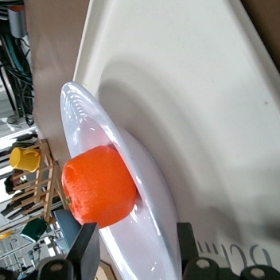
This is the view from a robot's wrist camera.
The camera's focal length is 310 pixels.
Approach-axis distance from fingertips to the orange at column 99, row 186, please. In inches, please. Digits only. 2.7
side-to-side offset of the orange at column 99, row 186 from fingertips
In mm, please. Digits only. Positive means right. -32
